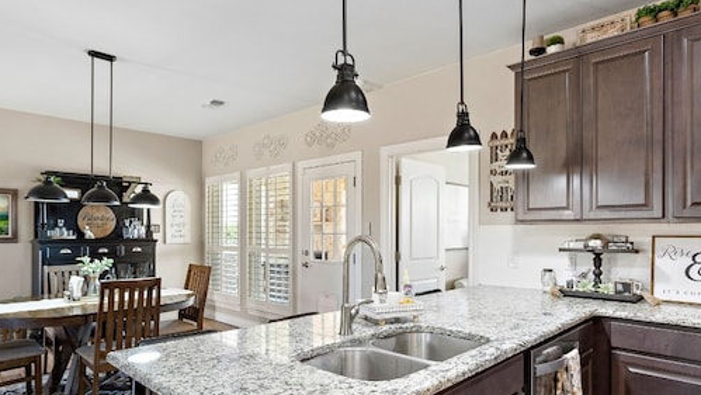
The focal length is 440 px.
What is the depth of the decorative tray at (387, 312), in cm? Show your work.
Edges: (358, 314), (422, 312)
Physical size ~ 29.6 cm
Size in the image = sqrt((422 - 358)**2 + (314 - 312)**2) = 64 px
Distance = focal length * physical size / size in the image = 440 * 29.6 / 64 = 203.5 cm
